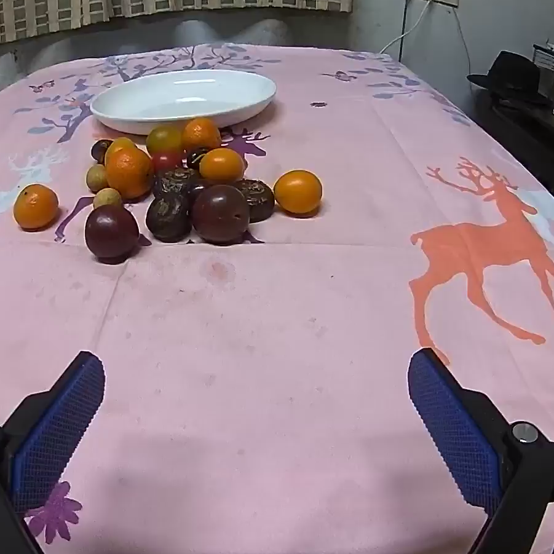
Prompt: Would you mind estimating how wide the dark red fruit at pixel (x=219, y=213) is? Tell me briefly.
Response: 4.1cm, roughly.

Prompt: Compare the dark red fruit at pixel (x=219, y=213) with the white oval plate: which one is closer to the camera? Answer in a sentence.
Response: The dark red fruit is closer.

Prompt: how far the dark red fruit at pixel (x=219, y=213) from the white oval plate at pixel (x=226, y=96)
Tell me briefly.
Response: Around 34.9cm, point to point.

